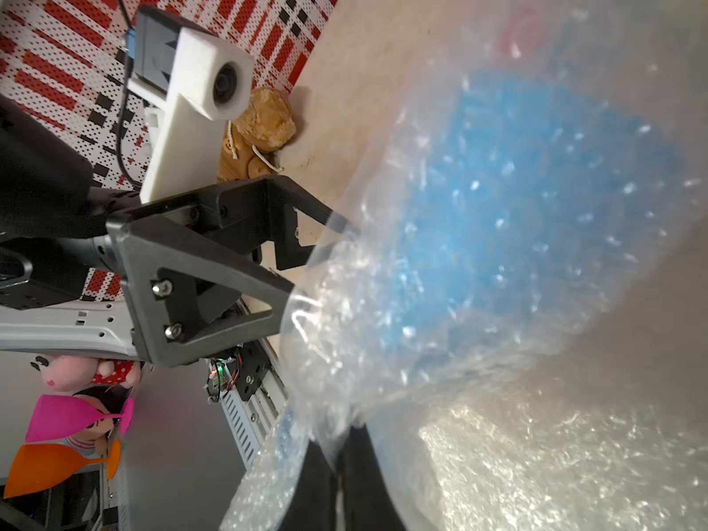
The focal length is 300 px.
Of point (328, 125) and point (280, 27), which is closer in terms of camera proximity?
point (328, 125)

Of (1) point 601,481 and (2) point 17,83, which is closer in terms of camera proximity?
(1) point 601,481

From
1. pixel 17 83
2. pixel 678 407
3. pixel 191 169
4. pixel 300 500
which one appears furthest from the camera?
pixel 17 83

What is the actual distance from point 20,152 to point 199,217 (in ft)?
0.273

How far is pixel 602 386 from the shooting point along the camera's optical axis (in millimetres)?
212

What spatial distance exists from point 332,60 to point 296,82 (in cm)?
10.5

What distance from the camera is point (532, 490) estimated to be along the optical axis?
219 millimetres

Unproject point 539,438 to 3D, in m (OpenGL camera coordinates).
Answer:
(0.133, -0.117, -0.225)

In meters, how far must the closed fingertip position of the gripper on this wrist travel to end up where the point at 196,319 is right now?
0.093

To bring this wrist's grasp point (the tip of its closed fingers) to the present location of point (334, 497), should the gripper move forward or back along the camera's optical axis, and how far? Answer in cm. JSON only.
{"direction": "back", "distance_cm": 2.8}

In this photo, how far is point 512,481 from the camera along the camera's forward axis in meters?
0.227

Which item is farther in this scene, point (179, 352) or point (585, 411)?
point (585, 411)

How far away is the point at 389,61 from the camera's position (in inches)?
18.25

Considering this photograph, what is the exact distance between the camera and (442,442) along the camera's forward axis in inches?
10.34

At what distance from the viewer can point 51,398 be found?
1.919 feet

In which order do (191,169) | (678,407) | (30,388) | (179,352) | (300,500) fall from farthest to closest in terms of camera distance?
(30,388)
(678,407)
(191,169)
(179,352)
(300,500)

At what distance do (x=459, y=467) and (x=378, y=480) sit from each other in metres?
0.229

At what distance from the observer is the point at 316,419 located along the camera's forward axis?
0.271 ft

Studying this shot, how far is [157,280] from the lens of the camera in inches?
5.07

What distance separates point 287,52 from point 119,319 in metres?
0.611

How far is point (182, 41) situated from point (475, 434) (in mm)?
309

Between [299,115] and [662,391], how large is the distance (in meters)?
0.606

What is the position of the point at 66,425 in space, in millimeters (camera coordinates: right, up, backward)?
(-616, -318, -600)

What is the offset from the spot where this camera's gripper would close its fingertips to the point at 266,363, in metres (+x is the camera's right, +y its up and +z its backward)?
(-0.125, -0.086, -0.338)

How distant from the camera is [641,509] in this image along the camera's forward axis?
0.622 feet

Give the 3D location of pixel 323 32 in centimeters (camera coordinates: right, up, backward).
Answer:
(-6.7, 46.4, -62.5)

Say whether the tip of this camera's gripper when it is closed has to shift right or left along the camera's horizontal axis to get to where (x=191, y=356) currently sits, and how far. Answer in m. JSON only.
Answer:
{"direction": "left", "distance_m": 0.075}
